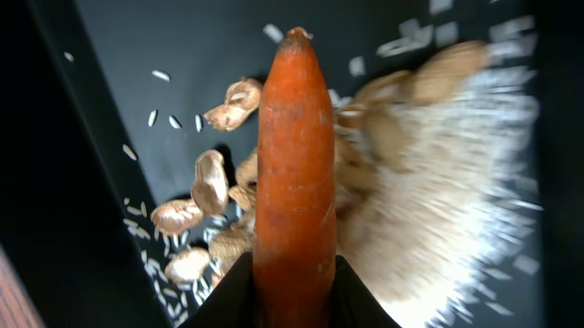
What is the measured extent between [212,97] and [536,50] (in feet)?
0.36

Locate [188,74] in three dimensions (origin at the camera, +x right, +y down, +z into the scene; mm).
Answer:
(-40, -34, 112)

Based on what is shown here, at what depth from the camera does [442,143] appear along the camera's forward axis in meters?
0.10

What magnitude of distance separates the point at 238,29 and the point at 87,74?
6.5 centimetres

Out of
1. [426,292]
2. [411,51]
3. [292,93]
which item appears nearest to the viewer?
[292,93]

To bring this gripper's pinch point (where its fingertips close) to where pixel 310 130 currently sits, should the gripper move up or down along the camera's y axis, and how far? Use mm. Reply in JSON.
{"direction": "up", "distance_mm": 42}

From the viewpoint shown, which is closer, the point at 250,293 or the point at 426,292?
the point at 250,293

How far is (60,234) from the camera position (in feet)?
0.37

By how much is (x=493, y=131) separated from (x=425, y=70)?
3.4 centimetres

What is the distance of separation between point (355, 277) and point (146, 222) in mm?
97

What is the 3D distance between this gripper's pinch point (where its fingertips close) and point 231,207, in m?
0.04

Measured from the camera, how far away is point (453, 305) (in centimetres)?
12.3

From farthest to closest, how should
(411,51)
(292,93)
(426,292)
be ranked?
(426,292) → (411,51) → (292,93)

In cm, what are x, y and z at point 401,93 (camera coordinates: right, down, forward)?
(3.6, -2.4, 10.0)

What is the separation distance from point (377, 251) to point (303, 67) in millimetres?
78

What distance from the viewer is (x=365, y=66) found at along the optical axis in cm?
10.3

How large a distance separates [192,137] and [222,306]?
74 millimetres

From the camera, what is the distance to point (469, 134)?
10.3 cm

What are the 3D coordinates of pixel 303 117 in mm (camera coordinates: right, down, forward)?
(2, -11, 68)

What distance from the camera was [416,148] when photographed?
0.342 feet

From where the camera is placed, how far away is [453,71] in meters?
0.10

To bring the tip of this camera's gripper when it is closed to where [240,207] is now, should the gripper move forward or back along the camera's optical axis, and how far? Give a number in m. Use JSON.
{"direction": "forward", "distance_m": 0.024}

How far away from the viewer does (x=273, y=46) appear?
0.11m

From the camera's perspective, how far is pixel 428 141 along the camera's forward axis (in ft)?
0.34

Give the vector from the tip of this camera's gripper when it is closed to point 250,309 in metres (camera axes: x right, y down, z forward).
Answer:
(-0.010, 0.004, -0.019)

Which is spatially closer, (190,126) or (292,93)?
(292,93)
